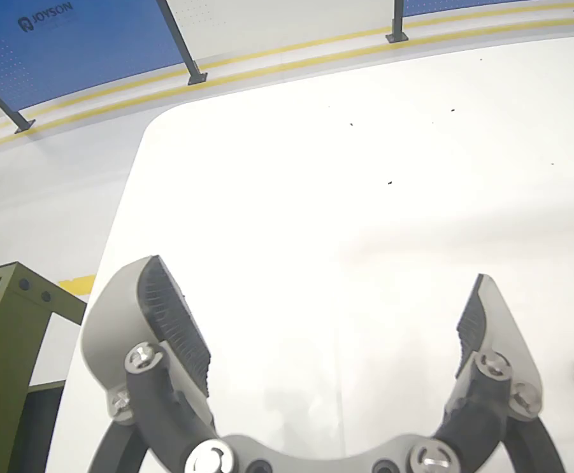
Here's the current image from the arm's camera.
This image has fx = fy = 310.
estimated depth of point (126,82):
241cm.
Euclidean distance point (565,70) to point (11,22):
287cm.
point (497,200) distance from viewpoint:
22cm.
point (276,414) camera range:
16cm.
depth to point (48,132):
230cm.
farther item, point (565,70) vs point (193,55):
Point (193,55).
